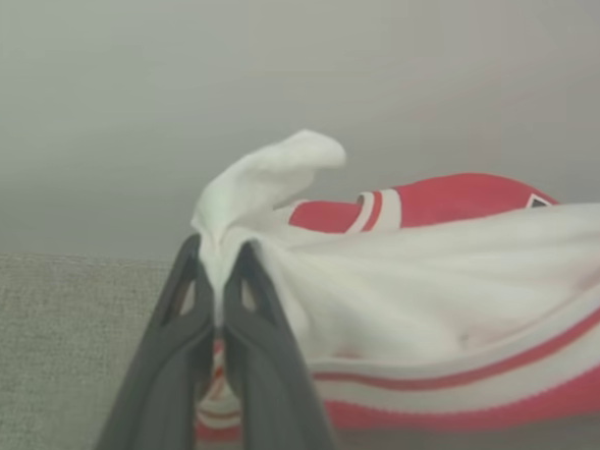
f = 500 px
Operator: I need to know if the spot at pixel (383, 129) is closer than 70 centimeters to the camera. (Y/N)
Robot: Y.
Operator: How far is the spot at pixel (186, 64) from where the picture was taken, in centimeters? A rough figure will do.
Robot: The camera is 31 centimeters from the spot at pixel (186, 64).
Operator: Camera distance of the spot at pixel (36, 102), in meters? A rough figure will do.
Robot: Close to 0.33 meters.
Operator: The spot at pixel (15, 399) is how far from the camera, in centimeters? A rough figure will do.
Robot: Depth: 18 centimeters.
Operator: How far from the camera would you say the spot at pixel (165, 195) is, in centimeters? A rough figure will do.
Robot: That's 38 centimeters.
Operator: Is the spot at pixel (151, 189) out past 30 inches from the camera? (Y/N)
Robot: N.
